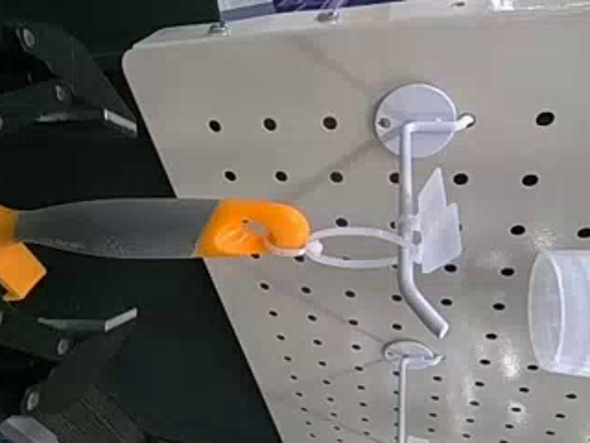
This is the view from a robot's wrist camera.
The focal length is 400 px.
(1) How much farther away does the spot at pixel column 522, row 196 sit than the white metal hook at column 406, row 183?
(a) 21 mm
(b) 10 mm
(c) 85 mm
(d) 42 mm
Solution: d
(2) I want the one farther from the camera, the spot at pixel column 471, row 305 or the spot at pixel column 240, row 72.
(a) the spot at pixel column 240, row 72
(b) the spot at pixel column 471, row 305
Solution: b
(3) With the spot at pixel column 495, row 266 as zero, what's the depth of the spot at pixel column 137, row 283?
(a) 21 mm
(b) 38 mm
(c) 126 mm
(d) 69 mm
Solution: c
